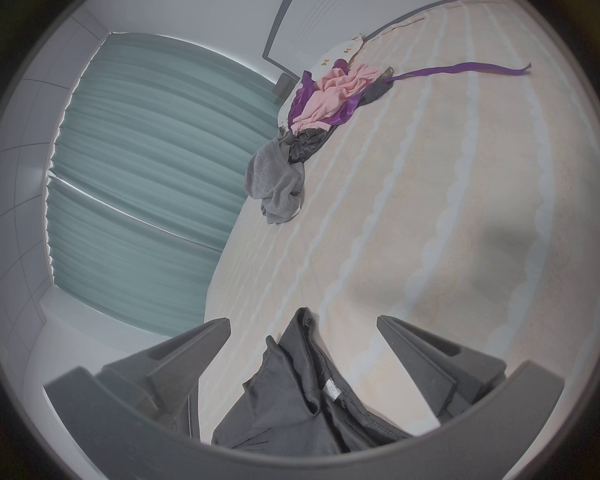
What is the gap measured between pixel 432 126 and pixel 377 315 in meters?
0.215

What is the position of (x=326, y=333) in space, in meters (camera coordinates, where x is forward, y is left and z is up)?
(0.165, -0.030, -0.104)

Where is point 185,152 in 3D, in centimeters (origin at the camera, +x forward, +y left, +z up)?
(110.8, 98.9, 75.9)

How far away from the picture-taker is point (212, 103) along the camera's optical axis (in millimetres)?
1023

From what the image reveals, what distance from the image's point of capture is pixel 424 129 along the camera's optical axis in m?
0.137

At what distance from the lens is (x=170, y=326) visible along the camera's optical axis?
1.699 m

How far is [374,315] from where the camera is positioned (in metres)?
0.130

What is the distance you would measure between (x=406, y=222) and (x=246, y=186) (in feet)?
1.239

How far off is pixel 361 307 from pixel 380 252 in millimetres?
56

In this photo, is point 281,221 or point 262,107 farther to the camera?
point 262,107

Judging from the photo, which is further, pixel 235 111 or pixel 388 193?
pixel 235 111

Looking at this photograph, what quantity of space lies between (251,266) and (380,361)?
41.7 cm

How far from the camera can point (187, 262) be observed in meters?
1.497

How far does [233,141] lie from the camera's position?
48.77 inches

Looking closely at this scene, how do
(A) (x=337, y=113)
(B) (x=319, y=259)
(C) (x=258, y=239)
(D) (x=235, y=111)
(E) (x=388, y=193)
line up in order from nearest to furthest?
(E) (x=388, y=193) → (B) (x=319, y=259) → (A) (x=337, y=113) → (C) (x=258, y=239) → (D) (x=235, y=111)

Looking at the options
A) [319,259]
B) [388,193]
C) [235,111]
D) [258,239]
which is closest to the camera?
[388,193]

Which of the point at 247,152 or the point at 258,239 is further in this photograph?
the point at 247,152

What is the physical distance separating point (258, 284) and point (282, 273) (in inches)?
4.32

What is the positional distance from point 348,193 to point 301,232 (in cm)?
10.9

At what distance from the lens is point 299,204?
0.331 m

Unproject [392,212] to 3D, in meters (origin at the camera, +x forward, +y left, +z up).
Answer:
(0.151, -0.095, 0.028)

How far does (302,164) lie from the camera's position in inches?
16.10

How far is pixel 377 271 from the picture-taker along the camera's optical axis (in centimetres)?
14.5
